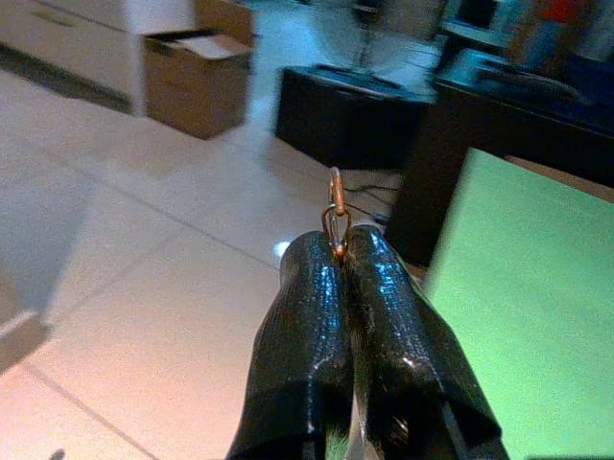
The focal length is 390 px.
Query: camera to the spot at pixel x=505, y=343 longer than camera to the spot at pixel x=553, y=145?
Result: No
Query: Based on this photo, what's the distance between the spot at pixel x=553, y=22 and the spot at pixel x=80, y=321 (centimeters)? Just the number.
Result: 136.0
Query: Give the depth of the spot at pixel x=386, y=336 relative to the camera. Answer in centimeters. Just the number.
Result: 6.2
